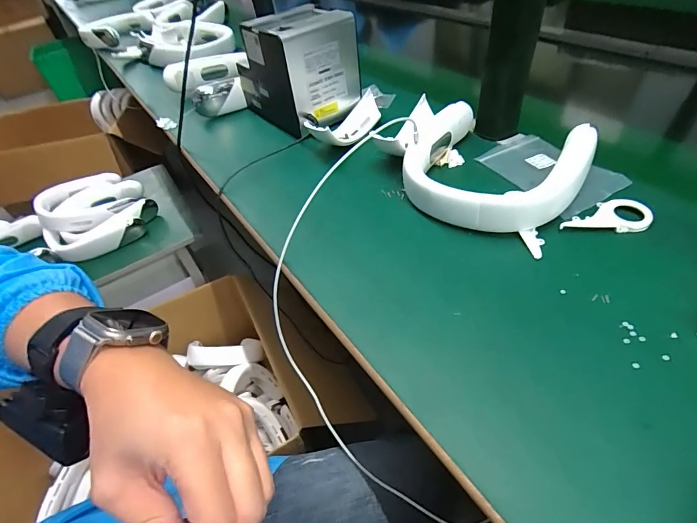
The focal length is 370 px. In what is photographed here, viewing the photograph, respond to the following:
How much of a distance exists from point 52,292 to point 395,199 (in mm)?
348

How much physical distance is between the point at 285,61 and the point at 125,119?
1483 mm

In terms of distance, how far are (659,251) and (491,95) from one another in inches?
10.68

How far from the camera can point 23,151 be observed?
4.923 feet

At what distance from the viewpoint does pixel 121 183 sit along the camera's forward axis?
0.979 meters

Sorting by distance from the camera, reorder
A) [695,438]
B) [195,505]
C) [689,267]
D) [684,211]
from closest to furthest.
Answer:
[195,505], [695,438], [689,267], [684,211]

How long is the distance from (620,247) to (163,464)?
0.418 metres

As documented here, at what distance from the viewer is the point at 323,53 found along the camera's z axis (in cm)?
53.3

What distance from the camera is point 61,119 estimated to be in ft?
5.444

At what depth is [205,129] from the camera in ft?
2.146

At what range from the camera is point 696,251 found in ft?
1.136

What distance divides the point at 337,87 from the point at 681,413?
551mm

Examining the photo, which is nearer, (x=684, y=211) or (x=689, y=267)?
(x=689, y=267)

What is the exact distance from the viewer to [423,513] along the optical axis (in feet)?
1.401

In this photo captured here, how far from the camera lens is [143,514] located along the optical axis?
0.629 feet

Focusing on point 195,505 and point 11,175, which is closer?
point 195,505

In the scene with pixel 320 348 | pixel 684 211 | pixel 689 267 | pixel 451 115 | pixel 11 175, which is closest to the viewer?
pixel 689 267

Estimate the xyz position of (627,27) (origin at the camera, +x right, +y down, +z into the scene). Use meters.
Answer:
(0.728, -0.612, 0.972)

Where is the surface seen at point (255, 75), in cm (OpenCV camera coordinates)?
(-15.1, -30.2, 60.6)

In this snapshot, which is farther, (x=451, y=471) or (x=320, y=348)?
(x=320, y=348)

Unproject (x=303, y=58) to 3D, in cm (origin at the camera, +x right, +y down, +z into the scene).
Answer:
(-6.2, -28.3, 52.0)

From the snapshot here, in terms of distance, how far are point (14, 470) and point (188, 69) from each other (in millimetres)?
913

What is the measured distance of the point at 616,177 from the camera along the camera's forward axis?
432 mm
